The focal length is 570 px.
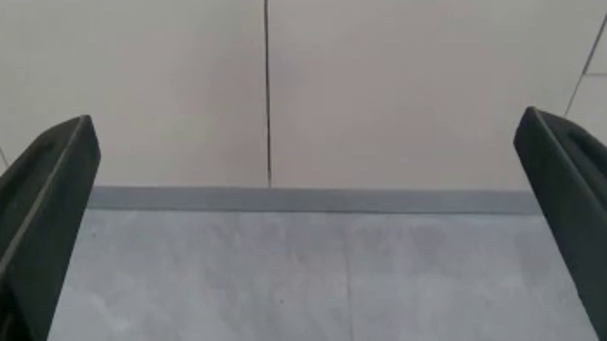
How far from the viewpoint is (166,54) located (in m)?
0.661

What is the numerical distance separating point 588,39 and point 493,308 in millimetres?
389

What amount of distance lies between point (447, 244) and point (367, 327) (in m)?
0.202

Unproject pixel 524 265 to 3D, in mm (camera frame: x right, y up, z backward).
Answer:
(332, -143, -884)

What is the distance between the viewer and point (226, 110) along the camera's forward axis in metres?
0.728

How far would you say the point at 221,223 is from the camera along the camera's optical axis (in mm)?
938

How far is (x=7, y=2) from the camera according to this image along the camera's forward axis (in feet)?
1.977

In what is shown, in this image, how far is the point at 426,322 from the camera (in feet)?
2.662

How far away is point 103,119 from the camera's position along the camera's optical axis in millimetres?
734

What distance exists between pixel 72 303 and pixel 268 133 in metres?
0.385

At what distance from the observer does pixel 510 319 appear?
2.689 ft

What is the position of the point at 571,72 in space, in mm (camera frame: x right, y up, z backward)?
(322, 119, -702)

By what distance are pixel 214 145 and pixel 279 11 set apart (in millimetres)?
223

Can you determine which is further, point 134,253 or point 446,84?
point 134,253

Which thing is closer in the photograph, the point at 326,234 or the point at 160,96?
the point at 160,96

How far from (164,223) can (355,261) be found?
1.046ft

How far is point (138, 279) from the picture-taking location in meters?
0.849

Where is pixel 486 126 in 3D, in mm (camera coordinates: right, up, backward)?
(238, 59, -762)

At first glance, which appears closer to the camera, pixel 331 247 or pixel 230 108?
pixel 230 108

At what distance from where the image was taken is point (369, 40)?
2.161 feet

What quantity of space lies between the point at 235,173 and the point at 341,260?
218 mm
